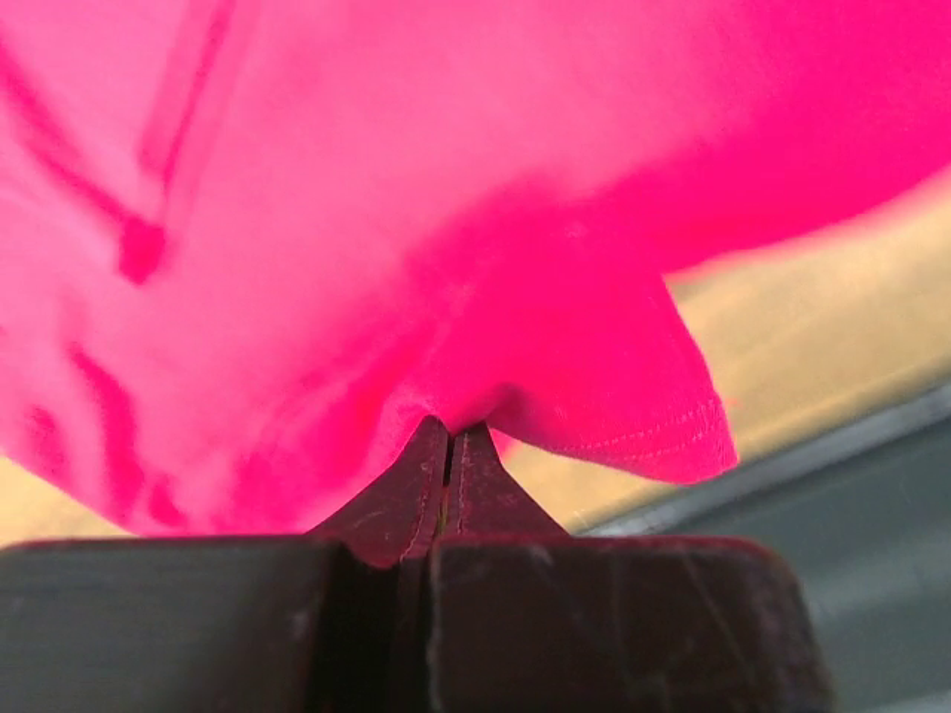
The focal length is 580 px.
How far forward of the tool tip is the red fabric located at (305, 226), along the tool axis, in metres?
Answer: 0.077 metres
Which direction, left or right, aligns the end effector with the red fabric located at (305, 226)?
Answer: left
